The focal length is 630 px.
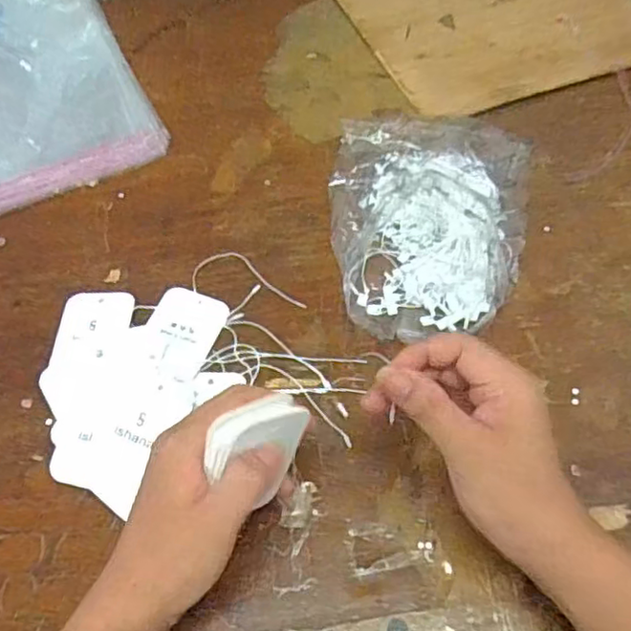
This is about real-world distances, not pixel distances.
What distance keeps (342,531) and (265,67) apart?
0.440 metres

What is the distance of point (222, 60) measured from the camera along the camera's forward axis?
1.997 ft

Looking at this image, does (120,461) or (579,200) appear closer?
(120,461)

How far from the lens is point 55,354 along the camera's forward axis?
0.435 meters

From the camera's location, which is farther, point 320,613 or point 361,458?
point 361,458

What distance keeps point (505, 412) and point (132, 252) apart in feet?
1.041

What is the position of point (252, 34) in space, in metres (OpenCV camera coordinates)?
(-0.063, -0.281, 0.628)

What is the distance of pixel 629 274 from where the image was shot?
46.2 centimetres

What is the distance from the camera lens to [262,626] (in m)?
0.344

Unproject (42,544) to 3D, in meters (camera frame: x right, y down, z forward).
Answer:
(-0.161, 0.135, 0.371)

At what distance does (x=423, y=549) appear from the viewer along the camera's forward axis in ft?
1.191

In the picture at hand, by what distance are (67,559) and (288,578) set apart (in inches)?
5.12

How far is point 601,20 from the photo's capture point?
617 mm

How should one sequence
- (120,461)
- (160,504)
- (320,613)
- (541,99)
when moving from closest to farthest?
(160,504)
(320,613)
(120,461)
(541,99)

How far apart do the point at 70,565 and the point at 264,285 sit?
0.223 m

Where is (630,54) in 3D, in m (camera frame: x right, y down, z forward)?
(0.294, -0.243, 0.587)

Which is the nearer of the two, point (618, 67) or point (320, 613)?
point (320, 613)

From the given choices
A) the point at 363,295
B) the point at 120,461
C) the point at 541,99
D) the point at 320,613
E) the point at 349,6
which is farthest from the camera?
the point at 349,6

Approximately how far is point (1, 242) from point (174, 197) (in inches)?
5.60

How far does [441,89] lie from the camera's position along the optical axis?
572 mm

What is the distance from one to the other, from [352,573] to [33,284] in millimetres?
316

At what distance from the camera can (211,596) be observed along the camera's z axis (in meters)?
0.353

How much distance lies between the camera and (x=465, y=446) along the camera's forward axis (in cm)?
30.6
